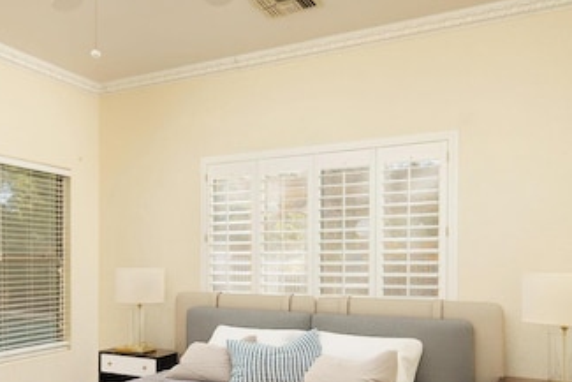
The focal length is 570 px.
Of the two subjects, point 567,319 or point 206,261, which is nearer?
point 567,319

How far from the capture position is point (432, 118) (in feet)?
13.8

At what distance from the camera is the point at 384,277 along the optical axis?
13.6 feet

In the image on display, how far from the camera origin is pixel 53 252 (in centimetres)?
487

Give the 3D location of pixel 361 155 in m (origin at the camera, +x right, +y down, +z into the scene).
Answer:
(0.53, -0.24, 4.34)

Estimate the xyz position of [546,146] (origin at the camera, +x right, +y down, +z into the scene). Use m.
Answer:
(1.64, -0.26, 3.93)

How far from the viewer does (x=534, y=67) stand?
4.01 metres

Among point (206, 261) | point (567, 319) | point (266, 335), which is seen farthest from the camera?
point (206, 261)

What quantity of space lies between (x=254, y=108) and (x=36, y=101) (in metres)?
1.83

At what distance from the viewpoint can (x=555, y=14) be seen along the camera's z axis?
3985mm

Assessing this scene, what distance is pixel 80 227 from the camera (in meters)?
5.07

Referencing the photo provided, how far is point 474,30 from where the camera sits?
417 centimetres

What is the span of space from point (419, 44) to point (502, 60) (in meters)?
0.56

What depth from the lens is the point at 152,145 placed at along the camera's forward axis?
203 inches

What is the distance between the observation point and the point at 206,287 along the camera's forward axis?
476 centimetres

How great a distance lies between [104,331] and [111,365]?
67 cm

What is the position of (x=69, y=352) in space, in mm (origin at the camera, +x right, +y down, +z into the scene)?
(-1932, 1441, 4831)

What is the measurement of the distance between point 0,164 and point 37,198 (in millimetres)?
479

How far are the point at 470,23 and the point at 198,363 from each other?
2.92m

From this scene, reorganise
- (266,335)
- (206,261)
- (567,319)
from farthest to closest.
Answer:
(206,261) > (266,335) > (567,319)

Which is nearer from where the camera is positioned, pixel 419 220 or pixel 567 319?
pixel 567 319

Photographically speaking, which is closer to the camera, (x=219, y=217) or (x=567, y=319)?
(x=567, y=319)

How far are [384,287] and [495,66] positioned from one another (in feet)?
5.42
